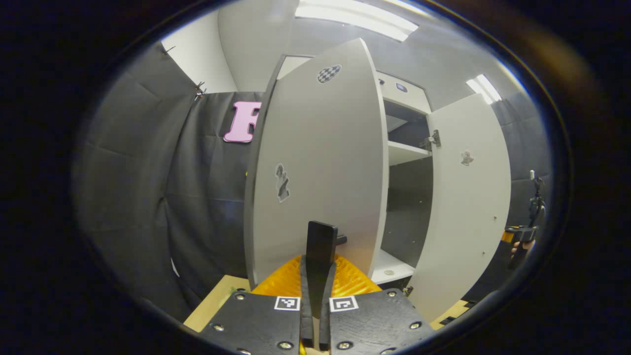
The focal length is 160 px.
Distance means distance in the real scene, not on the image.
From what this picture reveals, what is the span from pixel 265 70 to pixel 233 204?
3.195ft

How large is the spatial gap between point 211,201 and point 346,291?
1.276ft

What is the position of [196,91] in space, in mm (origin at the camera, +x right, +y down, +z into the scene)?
(-391, -335, 332)

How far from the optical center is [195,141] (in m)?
0.320

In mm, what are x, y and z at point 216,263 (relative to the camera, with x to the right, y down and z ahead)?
(-280, 274, 328)

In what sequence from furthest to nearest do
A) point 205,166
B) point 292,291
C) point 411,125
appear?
1. point 205,166
2. point 411,125
3. point 292,291

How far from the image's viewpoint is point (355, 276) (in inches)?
3.23

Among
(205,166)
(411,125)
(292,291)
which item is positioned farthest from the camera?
(205,166)

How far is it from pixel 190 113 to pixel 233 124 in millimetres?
156

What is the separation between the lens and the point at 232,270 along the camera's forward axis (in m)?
0.340

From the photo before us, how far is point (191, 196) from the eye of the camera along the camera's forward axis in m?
0.316

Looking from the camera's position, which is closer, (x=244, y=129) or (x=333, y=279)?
(x=333, y=279)

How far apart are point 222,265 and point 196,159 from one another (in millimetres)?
345

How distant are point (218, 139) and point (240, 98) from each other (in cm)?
15.7

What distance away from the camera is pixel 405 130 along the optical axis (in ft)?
0.840

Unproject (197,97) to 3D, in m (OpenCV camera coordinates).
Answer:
(-0.358, -0.288, 0.322)

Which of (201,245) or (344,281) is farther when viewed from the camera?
(201,245)

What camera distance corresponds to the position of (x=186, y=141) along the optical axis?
12.16 inches

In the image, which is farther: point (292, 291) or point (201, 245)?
point (201, 245)

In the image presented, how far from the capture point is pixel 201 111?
0.326 meters

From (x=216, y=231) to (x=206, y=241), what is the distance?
0.052 meters

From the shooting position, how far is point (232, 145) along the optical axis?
35.6 cm

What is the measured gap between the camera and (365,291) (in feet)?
0.218
